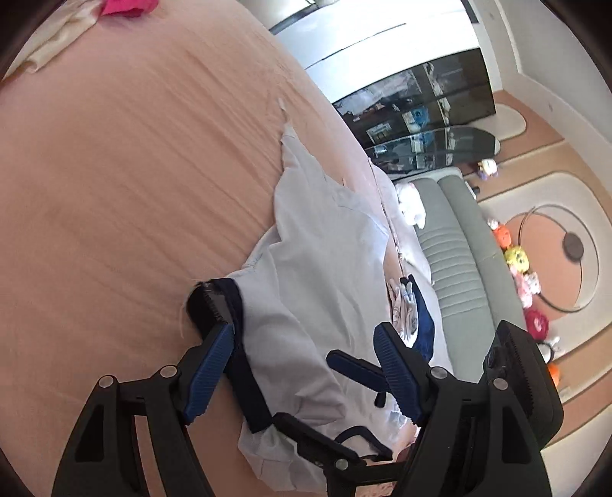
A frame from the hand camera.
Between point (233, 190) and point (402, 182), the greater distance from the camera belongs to point (402, 182).
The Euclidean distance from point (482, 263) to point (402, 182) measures 72 centimeters.
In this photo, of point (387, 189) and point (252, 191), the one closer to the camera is point (252, 191).
